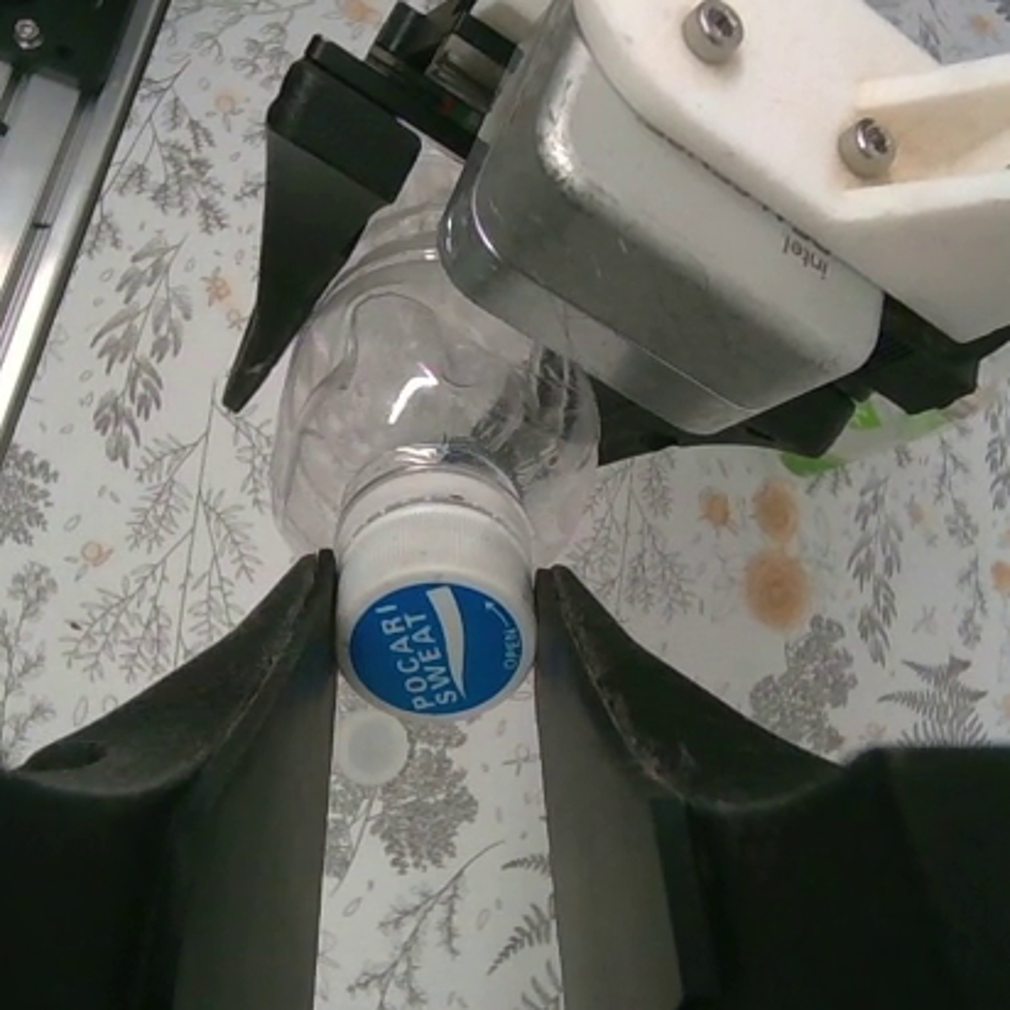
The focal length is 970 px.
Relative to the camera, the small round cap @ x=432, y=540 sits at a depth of 0.136 meters.
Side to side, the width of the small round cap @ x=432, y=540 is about 0.027 meters.
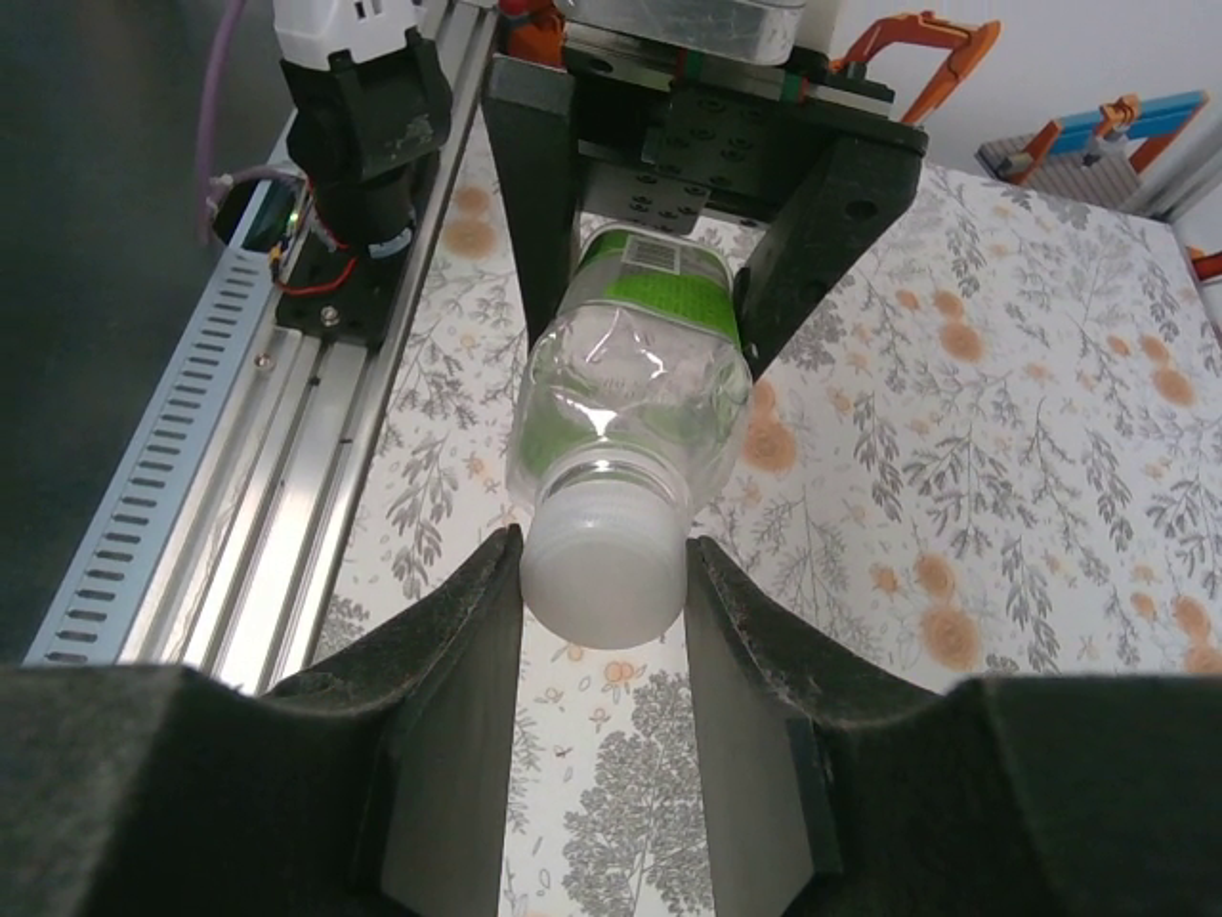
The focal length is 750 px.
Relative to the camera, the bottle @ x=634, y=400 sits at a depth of 0.172 meters.
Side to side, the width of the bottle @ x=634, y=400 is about 0.055 meters.
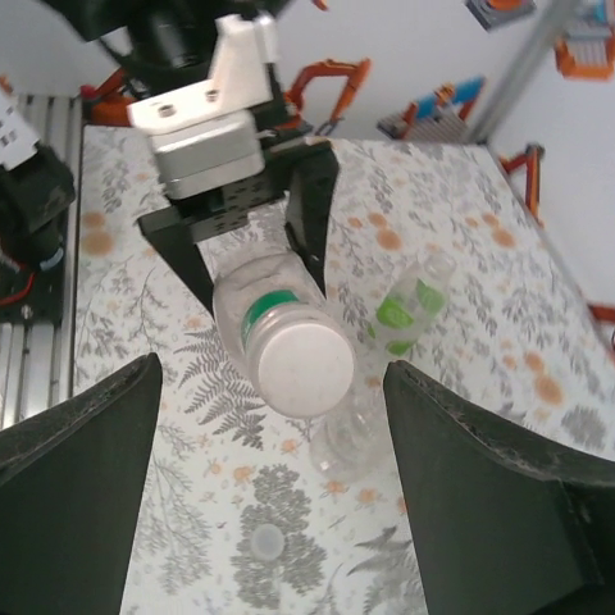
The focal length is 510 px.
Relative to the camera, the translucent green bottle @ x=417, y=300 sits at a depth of 0.537 meters.
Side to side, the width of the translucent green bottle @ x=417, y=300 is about 0.055 meters.
